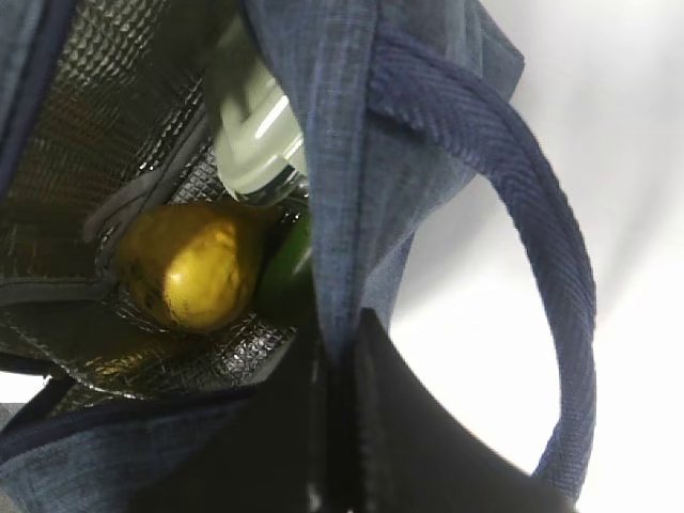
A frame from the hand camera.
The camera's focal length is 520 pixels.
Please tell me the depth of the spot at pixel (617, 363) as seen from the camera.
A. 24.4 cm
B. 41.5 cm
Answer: A
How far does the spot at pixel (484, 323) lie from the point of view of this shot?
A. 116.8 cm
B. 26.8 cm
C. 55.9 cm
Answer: B
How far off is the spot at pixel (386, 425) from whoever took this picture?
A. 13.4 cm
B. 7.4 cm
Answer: B
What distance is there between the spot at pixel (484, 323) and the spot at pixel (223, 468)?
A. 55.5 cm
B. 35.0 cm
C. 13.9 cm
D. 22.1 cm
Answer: D
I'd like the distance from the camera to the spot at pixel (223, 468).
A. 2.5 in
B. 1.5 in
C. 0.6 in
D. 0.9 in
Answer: A
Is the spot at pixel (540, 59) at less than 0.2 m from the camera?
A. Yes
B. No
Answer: B
